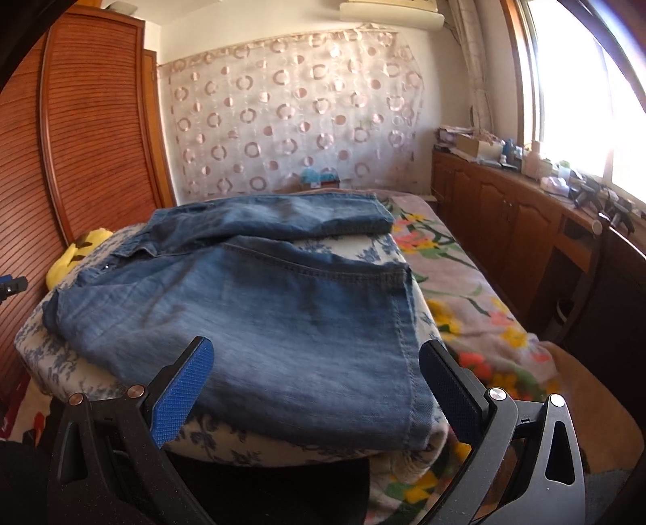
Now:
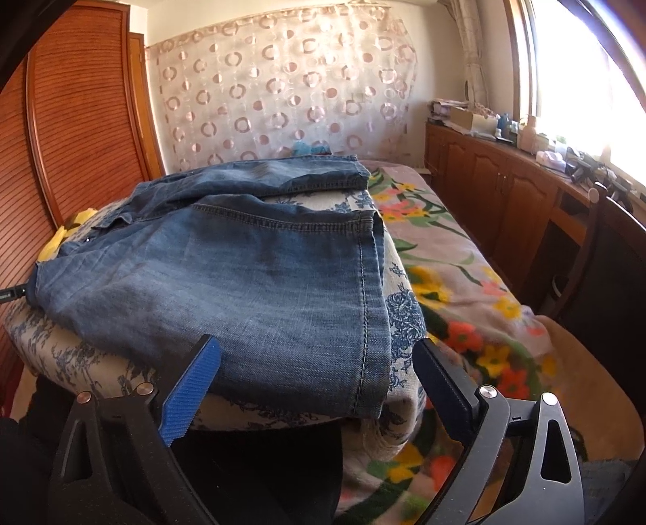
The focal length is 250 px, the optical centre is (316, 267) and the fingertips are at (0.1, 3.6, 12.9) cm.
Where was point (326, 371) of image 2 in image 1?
[386, 416]
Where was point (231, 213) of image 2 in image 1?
[268, 258]
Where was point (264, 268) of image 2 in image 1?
[308, 317]
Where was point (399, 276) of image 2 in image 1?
[429, 324]
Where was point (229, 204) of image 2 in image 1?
[265, 249]
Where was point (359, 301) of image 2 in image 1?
[401, 352]
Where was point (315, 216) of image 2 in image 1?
[352, 267]
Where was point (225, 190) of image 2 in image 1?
[256, 232]
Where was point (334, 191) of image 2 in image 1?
[360, 234]
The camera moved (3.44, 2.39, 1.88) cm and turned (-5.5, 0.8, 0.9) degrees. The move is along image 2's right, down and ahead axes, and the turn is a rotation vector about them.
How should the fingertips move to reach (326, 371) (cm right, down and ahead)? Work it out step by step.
In image 1: (386, 416)
Lens distortion: too large to triangulate
Depth by eye ≈ 10.7 cm
Right of the camera ≈ 0.5 cm
Down from the camera ≈ 4.7 cm
Offset = (right, down, depth) - fingertips = (0.5, 4.7, 10.7) - (0.1, 3.6, 12.9) = (0.4, 1.1, -2.2) cm
Is that point where the fingertips would close? yes
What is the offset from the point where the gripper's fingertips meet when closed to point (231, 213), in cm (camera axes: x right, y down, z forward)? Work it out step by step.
In image 1: (268, 258)
Lens distortion: too large to triangulate
Depth by eye ≈ 26.0 cm
Right of the camera ≈ -9.4 cm
Down from the camera ≈ -6.1 cm
Offset = (right, down, depth) - fingertips = (-9.4, -6.1, 26.0) - (0.1, 3.6, 12.9) = (-9.5, -9.7, 13.1) cm
Is that point where the fingertips would close? no
